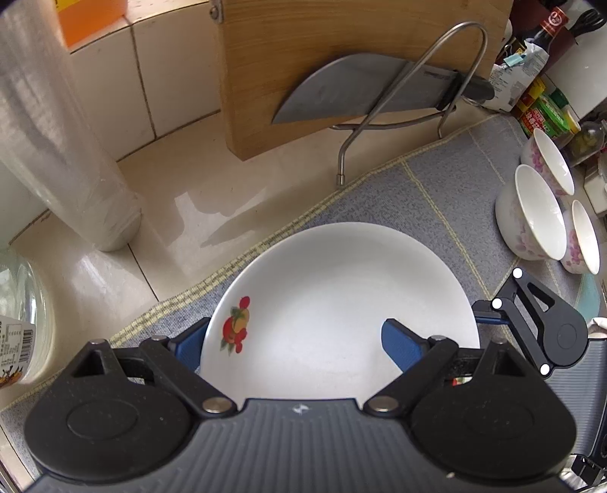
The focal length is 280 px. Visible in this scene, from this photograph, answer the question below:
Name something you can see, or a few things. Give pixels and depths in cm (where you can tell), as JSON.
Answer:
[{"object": "cleaver", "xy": [360, 87], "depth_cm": 14.1}, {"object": "cutting board", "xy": [342, 38], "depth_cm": 11.1}, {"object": "plastic roll", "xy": [57, 132]}, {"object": "grey mat", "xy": [435, 182], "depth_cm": 24.2}, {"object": "white plate", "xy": [342, 302], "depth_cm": 16.6}]

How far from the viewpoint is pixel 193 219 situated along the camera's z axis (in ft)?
0.593

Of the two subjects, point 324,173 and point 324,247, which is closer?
point 324,247

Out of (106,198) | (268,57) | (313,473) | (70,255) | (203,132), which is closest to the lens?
(313,473)

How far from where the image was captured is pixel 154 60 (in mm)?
127

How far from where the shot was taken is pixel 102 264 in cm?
15.7

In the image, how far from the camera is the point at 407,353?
0.385ft

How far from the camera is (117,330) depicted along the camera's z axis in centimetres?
14.7

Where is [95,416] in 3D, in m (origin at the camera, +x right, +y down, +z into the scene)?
(-0.049, 0.039, 0.046)

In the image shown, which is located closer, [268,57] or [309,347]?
[268,57]

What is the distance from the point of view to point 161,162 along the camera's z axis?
18.7cm

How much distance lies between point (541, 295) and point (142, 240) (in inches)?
11.04

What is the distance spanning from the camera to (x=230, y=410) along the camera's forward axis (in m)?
0.060

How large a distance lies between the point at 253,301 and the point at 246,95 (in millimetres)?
100

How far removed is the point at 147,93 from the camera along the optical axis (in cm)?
14.7

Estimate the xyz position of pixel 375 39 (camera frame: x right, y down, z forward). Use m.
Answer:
(0.042, -0.121, 0.121)

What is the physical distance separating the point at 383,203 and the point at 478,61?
0.487ft

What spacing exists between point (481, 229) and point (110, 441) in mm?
307
